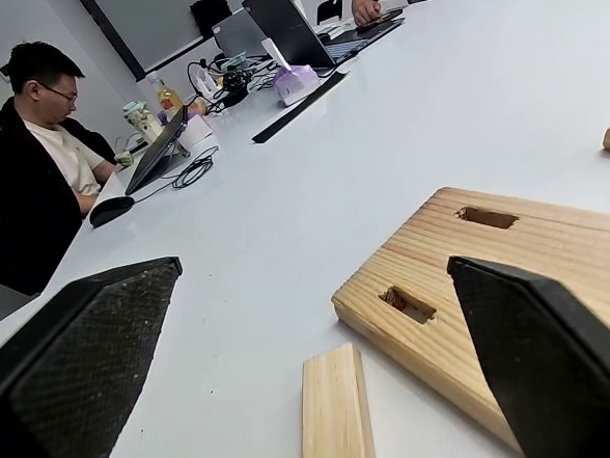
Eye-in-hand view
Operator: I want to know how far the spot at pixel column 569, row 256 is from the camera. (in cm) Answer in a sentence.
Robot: Along the camera's viewing axis, the spot at pixel column 569, row 256 is 16.5 cm out.
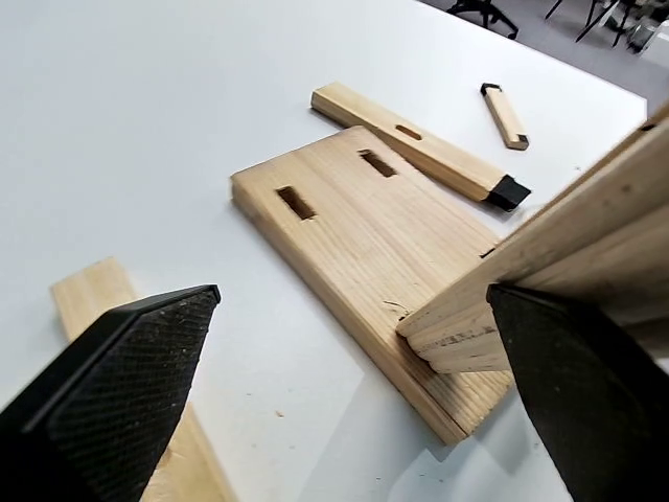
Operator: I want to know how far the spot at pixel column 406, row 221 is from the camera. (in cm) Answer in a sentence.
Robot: Along the camera's viewing axis, the spot at pixel column 406, row 221 is 23.3 cm out.
